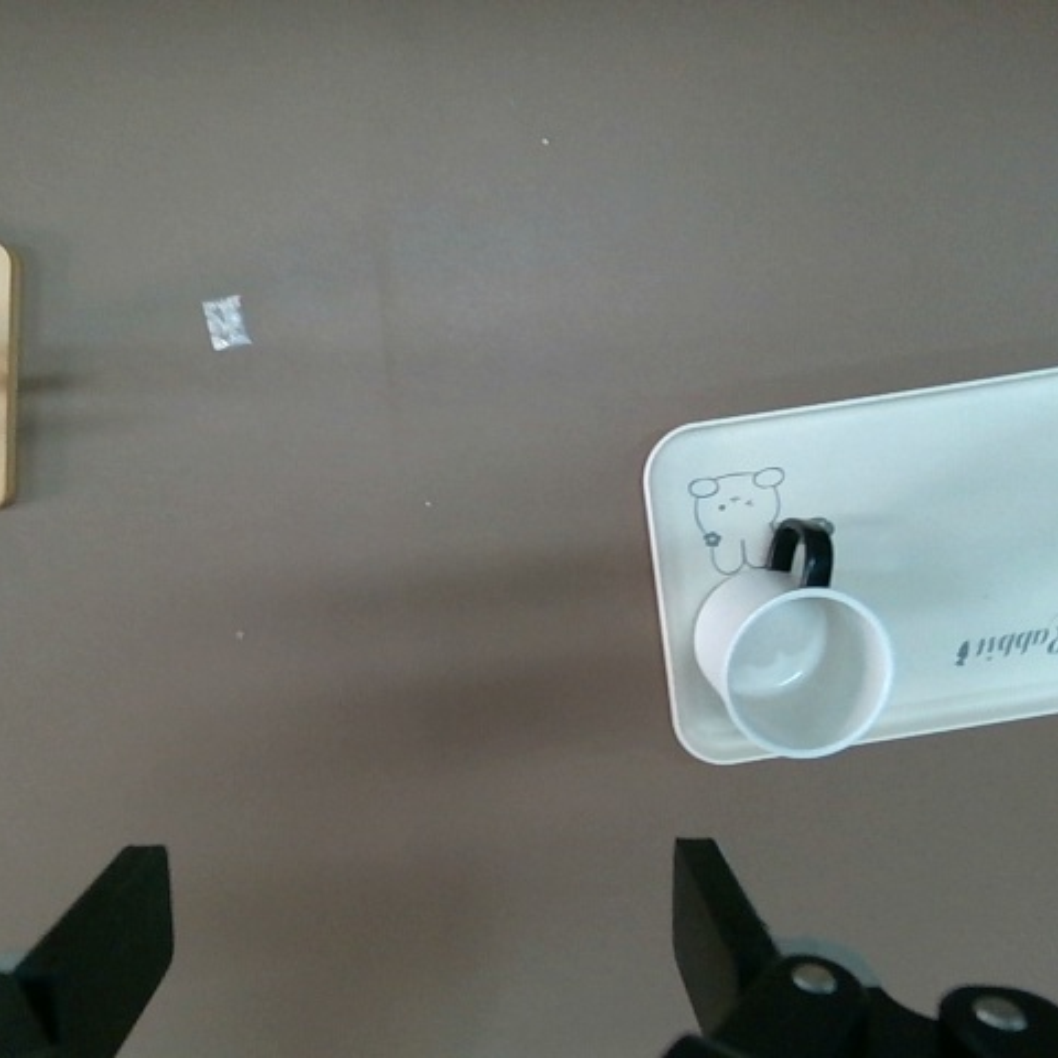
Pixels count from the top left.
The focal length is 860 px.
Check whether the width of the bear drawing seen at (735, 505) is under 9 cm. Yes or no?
yes
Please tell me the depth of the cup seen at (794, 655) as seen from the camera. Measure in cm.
54.4 cm
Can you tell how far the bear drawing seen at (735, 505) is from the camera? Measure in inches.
20.9 in
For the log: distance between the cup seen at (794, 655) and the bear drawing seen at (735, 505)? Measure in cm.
10.5 cm
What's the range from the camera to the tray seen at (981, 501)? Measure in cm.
53.3 cm
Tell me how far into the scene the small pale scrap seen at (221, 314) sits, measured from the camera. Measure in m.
0.508 m
